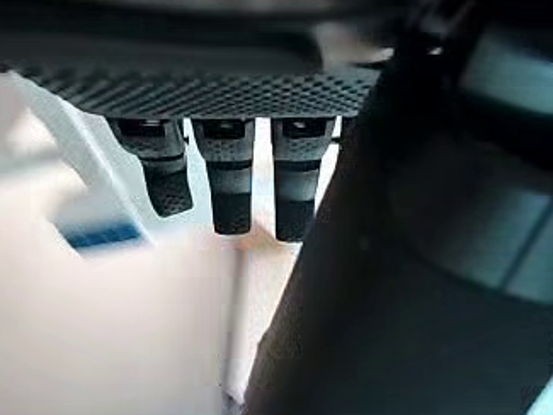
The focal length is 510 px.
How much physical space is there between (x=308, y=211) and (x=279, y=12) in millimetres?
117

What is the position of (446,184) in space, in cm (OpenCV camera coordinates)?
(1.8, -0.2, 5.5)

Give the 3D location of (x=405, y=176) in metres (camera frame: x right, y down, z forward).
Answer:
(0.014, -0.003, 0.058)

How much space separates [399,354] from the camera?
0.196 ft

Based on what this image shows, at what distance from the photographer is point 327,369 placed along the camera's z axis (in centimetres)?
6.4

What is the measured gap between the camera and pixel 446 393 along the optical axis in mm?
60

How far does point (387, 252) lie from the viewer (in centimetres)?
5.8

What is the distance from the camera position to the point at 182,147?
15.7 centimetres

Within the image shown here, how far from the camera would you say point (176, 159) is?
0.156 m

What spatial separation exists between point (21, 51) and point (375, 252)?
0.047 m

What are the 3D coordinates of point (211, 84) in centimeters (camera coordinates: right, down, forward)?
(-0.9, -1.6, 7.3)

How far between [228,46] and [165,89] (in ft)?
0.052

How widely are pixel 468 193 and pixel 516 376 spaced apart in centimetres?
2.3

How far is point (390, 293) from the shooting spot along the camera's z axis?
0.058m

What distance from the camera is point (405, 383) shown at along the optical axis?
6.0 centimetres

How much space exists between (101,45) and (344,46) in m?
0.027

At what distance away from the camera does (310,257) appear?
0.068m

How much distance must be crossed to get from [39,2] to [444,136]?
0.143 ft
